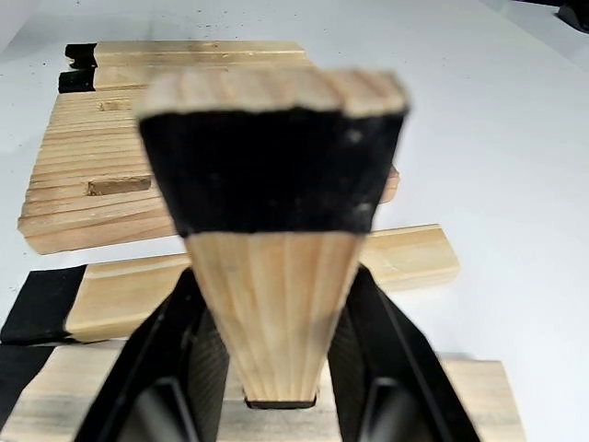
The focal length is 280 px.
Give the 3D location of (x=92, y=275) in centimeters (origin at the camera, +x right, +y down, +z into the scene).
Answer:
(-9.8, 1.9, 14.0)

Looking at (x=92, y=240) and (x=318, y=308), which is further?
(x=92, y=240)

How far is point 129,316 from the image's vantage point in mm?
128

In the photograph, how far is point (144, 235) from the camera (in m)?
0.163

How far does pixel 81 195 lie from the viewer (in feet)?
0.514

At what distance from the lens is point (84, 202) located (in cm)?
15.4

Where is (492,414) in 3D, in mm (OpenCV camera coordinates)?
(87, 76, 118)

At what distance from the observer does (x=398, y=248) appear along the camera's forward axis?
16.1cm

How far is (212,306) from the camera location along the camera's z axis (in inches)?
2.33

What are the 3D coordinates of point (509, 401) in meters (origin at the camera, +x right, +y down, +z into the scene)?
(0.097, 0.073, 0.122)

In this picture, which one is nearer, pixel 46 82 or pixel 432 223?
pixel 432 223

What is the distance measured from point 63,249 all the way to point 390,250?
0.600 feet

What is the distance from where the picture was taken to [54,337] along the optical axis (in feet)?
0.401

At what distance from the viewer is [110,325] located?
0.126m

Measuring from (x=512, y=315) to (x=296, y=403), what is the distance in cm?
13.3

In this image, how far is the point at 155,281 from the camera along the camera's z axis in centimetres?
13.9

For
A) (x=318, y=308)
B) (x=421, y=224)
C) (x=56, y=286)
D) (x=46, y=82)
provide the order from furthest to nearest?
(x=46, y=82), (x=421, y=224), (x=56, y=286), (x=318, y=308)

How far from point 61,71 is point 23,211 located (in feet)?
0.605

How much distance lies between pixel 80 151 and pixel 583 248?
0.332 meters

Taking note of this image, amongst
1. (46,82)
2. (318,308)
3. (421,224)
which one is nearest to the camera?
(318,308)

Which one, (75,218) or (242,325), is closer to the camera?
(242,325)

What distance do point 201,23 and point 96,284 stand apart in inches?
13.31
